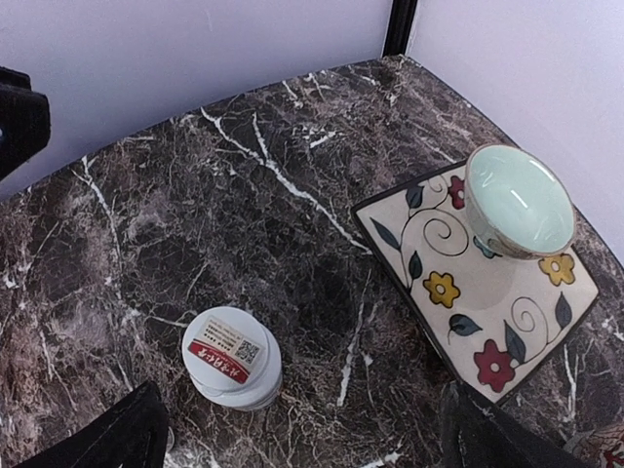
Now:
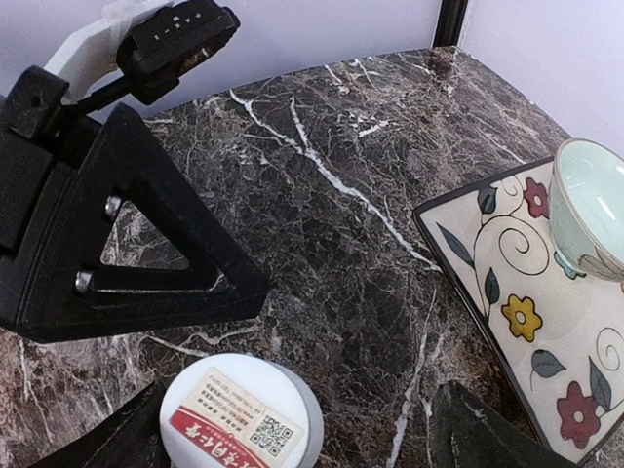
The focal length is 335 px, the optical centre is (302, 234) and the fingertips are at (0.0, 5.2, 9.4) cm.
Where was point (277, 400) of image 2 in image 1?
[249, 331]
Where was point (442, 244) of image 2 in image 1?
[373, 234]
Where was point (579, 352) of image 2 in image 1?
[495, 316]
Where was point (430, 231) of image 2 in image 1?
[364, 224]
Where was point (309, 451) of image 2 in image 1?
[270, 365]
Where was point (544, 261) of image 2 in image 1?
[464, 244]
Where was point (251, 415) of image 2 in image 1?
[235, 341]
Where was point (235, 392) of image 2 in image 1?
[225, 328]
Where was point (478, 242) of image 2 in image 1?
[405, 231]
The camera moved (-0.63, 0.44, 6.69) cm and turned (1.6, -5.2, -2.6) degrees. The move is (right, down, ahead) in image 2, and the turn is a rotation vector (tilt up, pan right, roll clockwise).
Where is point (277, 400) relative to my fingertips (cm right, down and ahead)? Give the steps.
In image 1: (249, 331)
Lens distortion: too large to triangulate
Depth ~ 7.8 cm
Right of the camera ~ -0.7 cm
Down from the camera ~ 4.2 cm
From the fingertips = (right, down, depth) - fingertips = (-0.7, 4.2, 7.8) - (0.0, 5.2, 9.4) = (-0.7, -1.0, -1.6) cm
Would closing now pinch that exact spot? maybe
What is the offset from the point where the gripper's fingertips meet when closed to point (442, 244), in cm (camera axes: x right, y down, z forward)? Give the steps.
In image 1: (373, 234)
Lens distortion: too large to triangulate
Depth ~ 20.7 cm
Right of the camera ~ 9.1 cm
Down from the camera ~ 0.6 cm
From the fingertips = (right, down, depth) - fingertips = (9.1, 0.6, 20.7) - (0.0, 5.2, 9.4) = (9.1, -4.6, 11.3) cm
Would closing now pinch that exact spot? no
